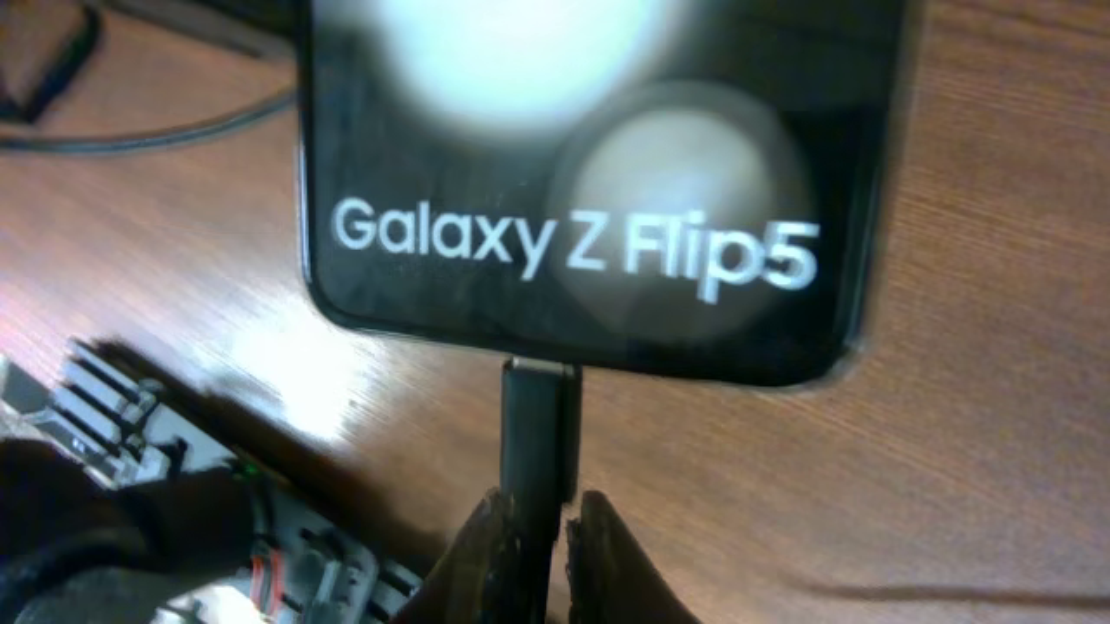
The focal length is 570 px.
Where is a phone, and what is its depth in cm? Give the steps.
Location: (595, 165)
Edge pixels: (302, 193), (881, 193)
Size in the image = 881 - 302 = 579 px
True size ≈ 6.8 cm
Depth = focal length * true size / size in the image = 570 * 6.8 / 579 = 6.7 cm
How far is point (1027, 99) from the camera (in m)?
0.225
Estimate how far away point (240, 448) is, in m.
0.363
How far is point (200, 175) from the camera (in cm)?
39.3
